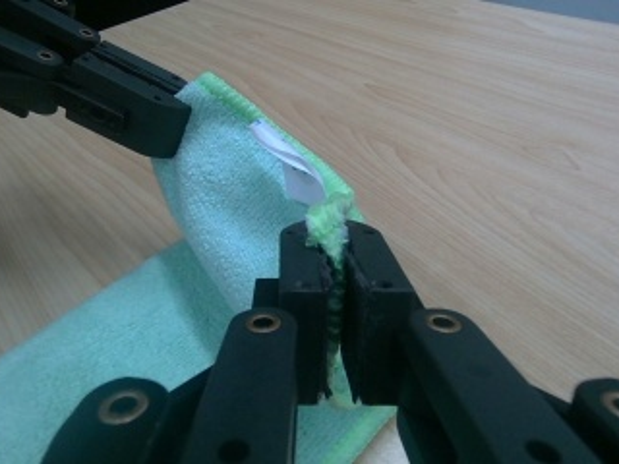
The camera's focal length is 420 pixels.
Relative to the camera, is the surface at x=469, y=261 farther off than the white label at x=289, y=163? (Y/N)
Y
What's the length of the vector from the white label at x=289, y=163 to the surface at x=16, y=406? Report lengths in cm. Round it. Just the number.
15
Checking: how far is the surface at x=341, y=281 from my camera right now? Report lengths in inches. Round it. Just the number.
4
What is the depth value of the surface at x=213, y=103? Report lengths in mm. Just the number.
138
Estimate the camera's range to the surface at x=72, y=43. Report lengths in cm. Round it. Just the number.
15
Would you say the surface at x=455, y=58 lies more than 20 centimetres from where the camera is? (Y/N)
Y
